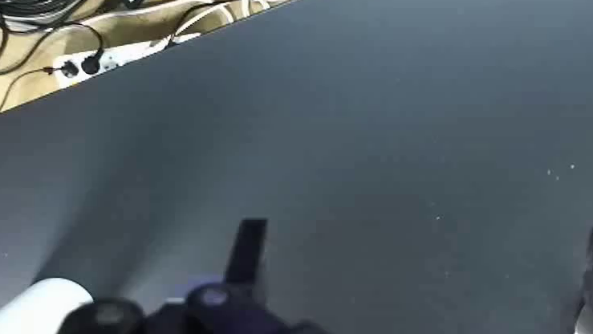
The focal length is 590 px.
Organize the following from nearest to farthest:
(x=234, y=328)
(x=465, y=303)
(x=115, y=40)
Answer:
(x=234, y=328)
(x=465, y=303)
(x=115, y=40)

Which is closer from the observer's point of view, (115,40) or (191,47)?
(191,47)

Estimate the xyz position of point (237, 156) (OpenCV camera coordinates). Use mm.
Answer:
(-50, -9, 505)

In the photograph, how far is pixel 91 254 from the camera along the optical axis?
20.74 inches

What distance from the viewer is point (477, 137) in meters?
0.494

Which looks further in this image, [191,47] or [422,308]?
[422,308]

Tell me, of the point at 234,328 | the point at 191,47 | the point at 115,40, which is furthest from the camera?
the point at 115,40

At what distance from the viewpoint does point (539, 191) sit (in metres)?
0.502

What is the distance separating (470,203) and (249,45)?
232 millimetres

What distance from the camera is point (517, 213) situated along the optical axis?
50.7 cm

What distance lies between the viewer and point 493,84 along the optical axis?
485 millimetres

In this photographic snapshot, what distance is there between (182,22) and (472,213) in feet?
3.277

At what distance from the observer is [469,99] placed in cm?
48.8

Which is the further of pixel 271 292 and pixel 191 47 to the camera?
pixel 271 292

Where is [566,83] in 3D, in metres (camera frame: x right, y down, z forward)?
(0.225, -0.069, 0.483)

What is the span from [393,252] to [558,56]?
0.706 ft

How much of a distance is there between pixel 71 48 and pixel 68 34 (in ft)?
0.109

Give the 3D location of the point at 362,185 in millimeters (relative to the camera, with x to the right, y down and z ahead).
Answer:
(57, 16, 506)

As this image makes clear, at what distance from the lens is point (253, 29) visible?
0.484 m

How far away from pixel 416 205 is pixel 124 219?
254 mm

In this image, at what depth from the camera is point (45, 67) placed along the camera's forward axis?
137.2cm

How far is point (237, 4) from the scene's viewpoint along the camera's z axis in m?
1.316

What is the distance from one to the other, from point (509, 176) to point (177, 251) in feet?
0.974
